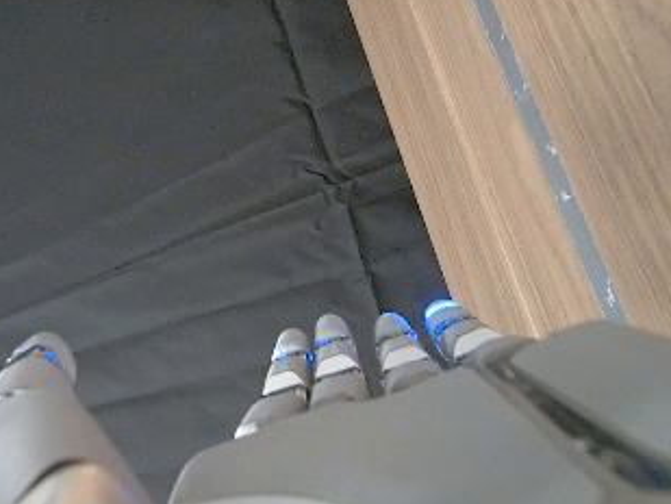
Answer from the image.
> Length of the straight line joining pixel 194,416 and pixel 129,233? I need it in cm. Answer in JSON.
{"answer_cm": 27.3}
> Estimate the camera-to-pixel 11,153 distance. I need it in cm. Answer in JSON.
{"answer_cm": 73.9}
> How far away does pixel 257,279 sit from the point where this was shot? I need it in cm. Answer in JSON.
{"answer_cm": 66.1}
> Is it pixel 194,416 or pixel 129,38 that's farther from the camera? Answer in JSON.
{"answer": "pixel 129,38"}
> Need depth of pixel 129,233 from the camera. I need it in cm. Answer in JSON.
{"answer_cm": 69.2}
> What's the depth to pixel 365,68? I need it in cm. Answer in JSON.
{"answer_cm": 68.1}
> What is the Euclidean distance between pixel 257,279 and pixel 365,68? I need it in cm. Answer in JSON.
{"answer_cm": 29.3}
